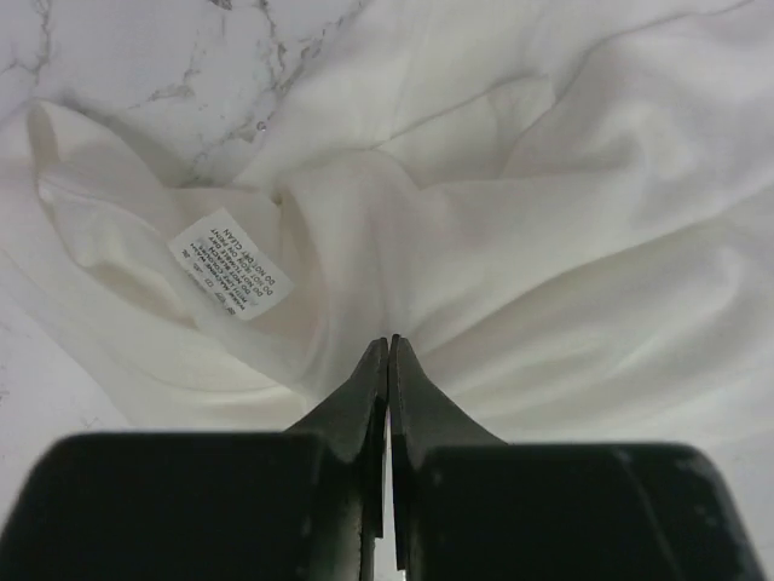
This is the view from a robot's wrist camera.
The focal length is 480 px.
How far does the white fabric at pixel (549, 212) sit to either side of the jaws? Answer: Right 5.8 cm.
Please tell me the depth of the white fabric as seen from the camera. Answer: Roughly 17.2 cm.
